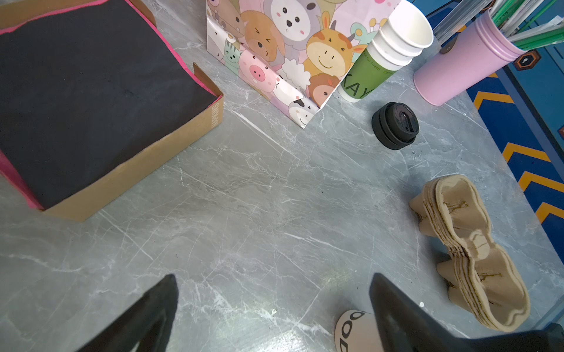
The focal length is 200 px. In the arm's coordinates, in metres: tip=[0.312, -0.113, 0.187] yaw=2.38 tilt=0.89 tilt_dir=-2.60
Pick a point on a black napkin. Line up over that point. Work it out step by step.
Black napkin: pixel (91, 91)
Where the gripper would land: (233, 267)
Gap right in the picture ≈ -0.176 m
Gap up in the picture ≈ 0.173 m
Picture right, in the arm's axes = (cos(yaw), sin(yaw)) = (cos(2.38), sin(2.38)) = (-0.724, 0.690)
Picture up, in the arm's axes = (-sin(yaw), cos(yaw)) = (-0.690, -0.724)
Move = gap right × picture right + gap up × picture up = -0.176 × (-0.724, 0.690) + 0.173 × (-0.690, -0.724) = (0.008, -0.247) m
New position = tip + move = (0.312, -0.113) + (0.008, -0.247) = (0.320, -0.360) m
Length of the move = √(0.008² + (-0.247)²) = 0.247 m
Lined up to begin with (within 0.02 m)? 0.247 ≥ 0.02, so no
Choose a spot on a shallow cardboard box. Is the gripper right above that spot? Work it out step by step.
Shallow cardboard box: pixel (182, 137)
Where the gripper would land: (233, 267)
Gap right in the picture ≈ -0.077 m
Gap up in the picture ≈ 0.140 m
Picture right, in the arm's axes = (cos(yaw), sin(yaw)) = (cos(2.38), sin(2.38)) = (-0.724, 0.690)
Picture up, in the arm's axes = (-sin(yaw), cos(yaw)) = (-0.690, -0.724)
Move = gap right × picture right + gap up × picture up = -0.077 × (-0.724, 0.690) + 0.140 × (-0.690, -0.724) = (-0.041, -0.154) m
New position = tip + move = (0.312, -0.113) + (-0.041, -0.154) = (0.271, -0.267) m
Length of the move = √((-0.041)² + (-0.154)²) = 0.159 m
Lined up (within 0.02 m)? 0.159 ≥ 0.02, so no
